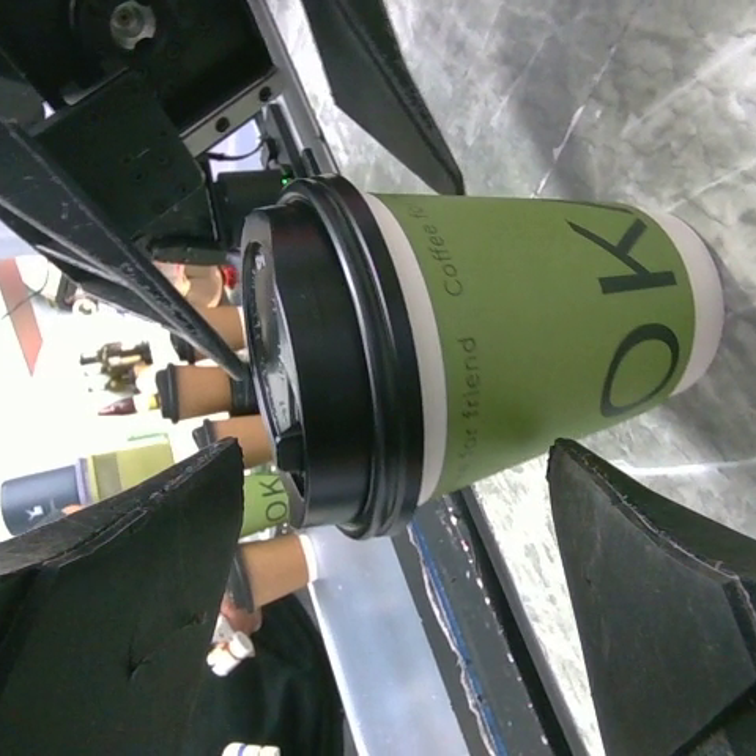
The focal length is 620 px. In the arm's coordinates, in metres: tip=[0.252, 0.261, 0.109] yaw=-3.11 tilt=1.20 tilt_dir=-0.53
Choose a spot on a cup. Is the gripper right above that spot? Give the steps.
Cup: at (435, 337)
Going straight down, the gripper lands at: (694, 388)
Error right in the image ≈ 0.016 m (as if seen from straight overhead; perspective puts the point's pixel left of the landing spot)
Error up in the image ≈ 0.033 m
Image right, in the arm's axes = (cos(yaw), sin(yaw)) = (cos(-3.11), sin(-3.11)) = (-1.000, -0.032)
Image up, in the arm's axes = (-sin(yaw), cos(yaw)) = (0.032, -1.000)
Move = error right * image right + error up * image up = 0.016 * (-1.000, -0.032) + 0.033 * (0.032, -1.000) = (-0.015, -0.034) m
Goal = tip + move = (0.252, 0.261) + (-0.015, -0.034) = (0.237, 0.227) m
Distance to move = sqrt((-0.015)^2 + (-0.034)^2) = 0.037 m
Lined up (within 0.02 m)? 0.037 >= 0.02, so no
